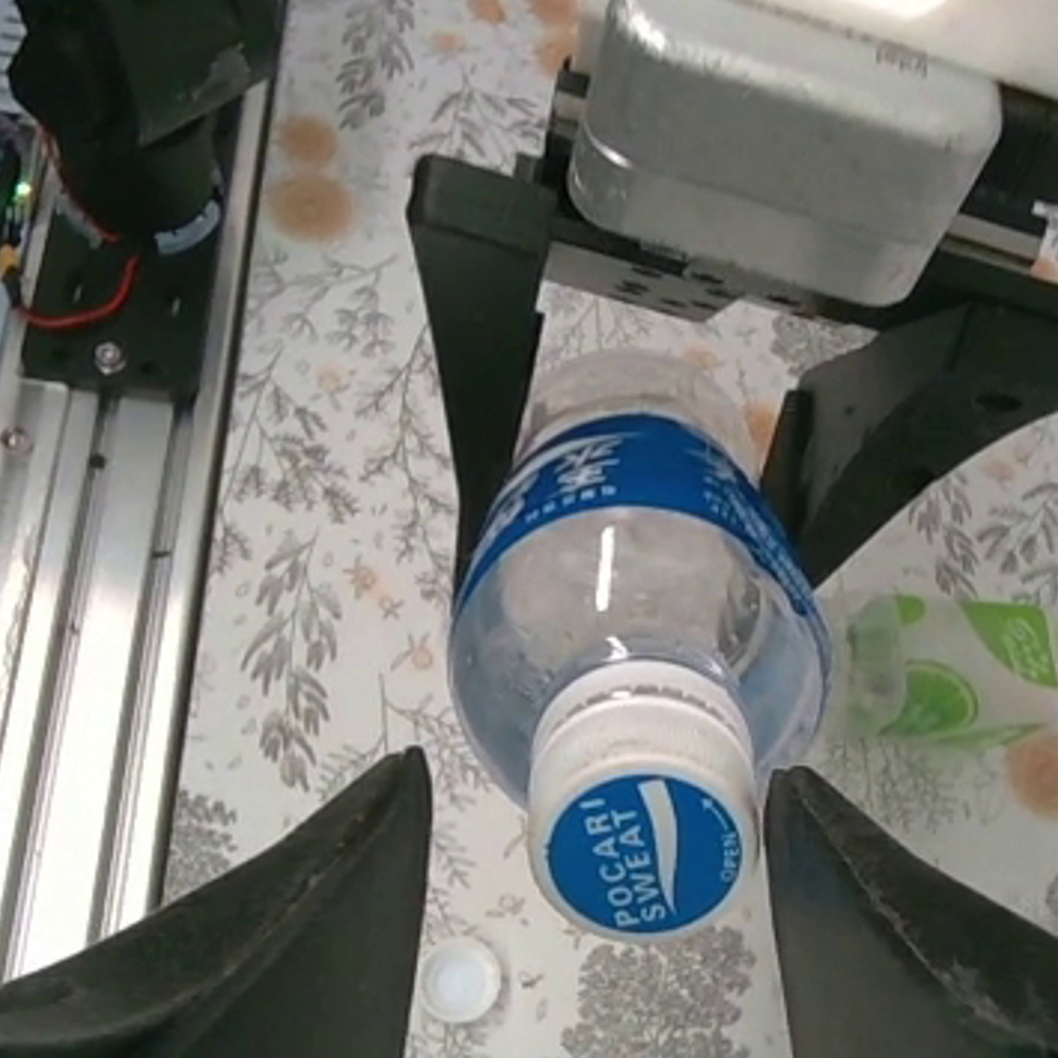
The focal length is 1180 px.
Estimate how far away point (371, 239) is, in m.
0.56
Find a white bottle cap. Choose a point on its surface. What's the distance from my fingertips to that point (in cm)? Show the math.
Where the fingertips would meet: pixel (597, 790), depth ≈ 14.9 cm
White bottle cap: pixel (642, 794), depth ≈ 14.3 cm
Forward = object depth - fingertip depth = 14.3 - 14.9 = -0.6 cm
Right of the fingertips ≈ 0.6 cm
Down from the fingertips ≈ 0.0 cm
Straight-line distance = √(forward² + right² + down²) = √((-0.6)² + 0.6² + 0.0²) = 0.8 cm
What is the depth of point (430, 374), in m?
0.54
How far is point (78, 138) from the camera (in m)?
0.44
